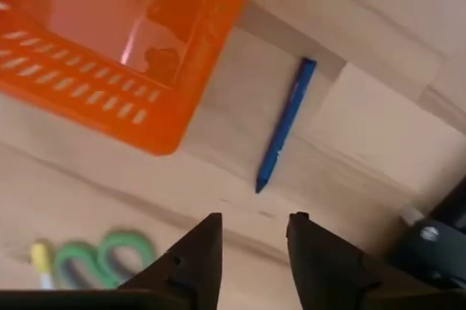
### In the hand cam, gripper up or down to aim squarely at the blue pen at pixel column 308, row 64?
Up.

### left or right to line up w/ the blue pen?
Right.

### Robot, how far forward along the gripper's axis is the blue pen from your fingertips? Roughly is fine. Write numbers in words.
Three inches.

